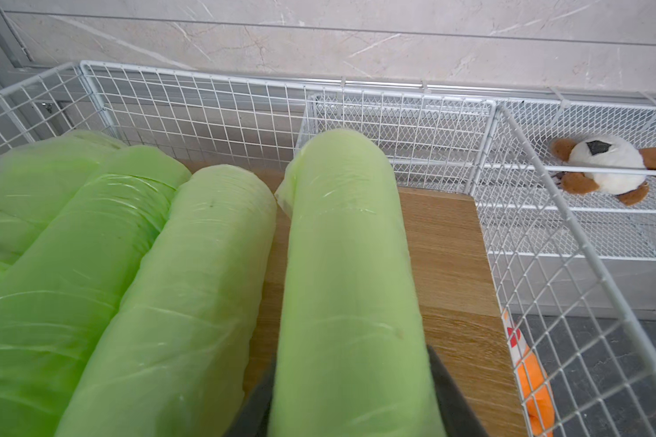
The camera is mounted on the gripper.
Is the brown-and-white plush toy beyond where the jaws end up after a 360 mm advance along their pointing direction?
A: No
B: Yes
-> A
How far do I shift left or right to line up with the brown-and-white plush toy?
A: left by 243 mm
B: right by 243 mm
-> B
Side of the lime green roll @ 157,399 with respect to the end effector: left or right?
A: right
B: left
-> B
